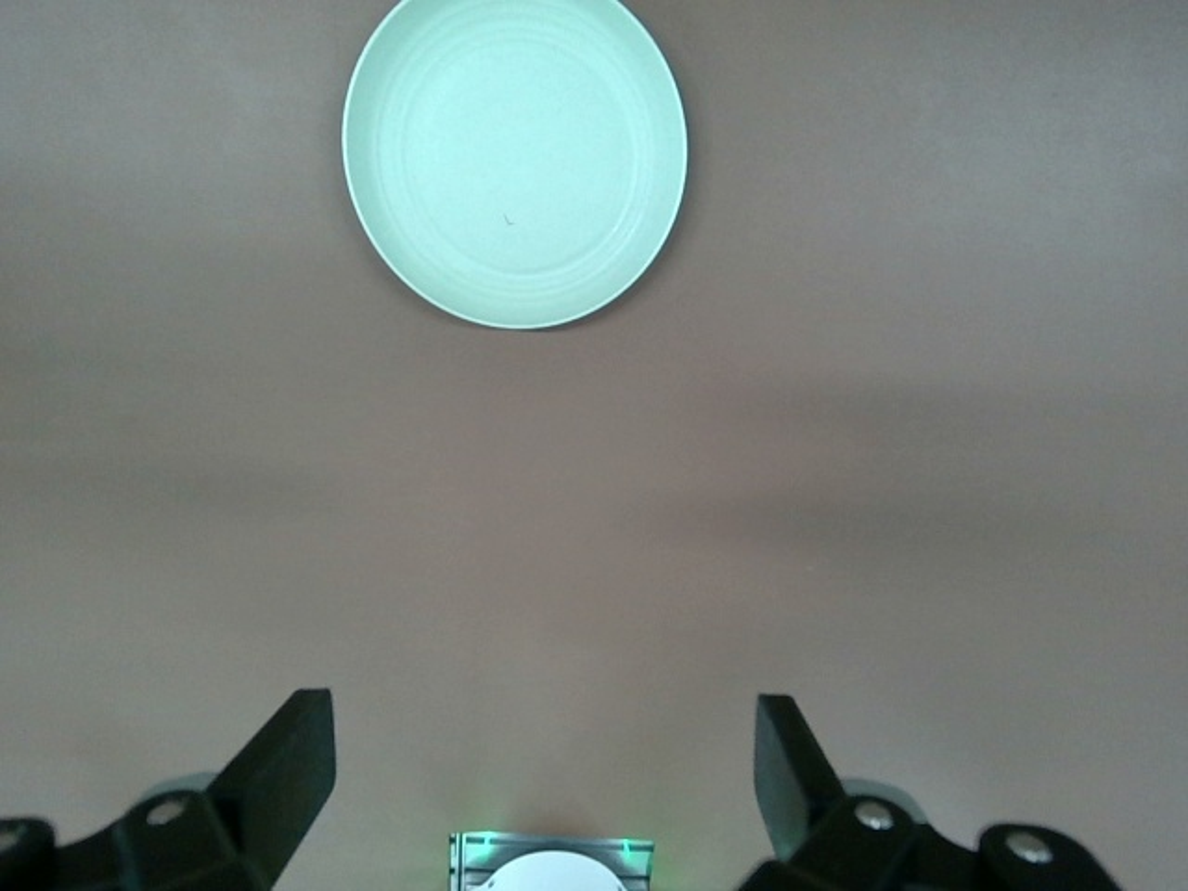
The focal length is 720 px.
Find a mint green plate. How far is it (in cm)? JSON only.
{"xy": [516, 143], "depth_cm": 48.9}
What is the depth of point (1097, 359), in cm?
54.1
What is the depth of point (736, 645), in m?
0.614
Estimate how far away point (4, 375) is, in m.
0.536
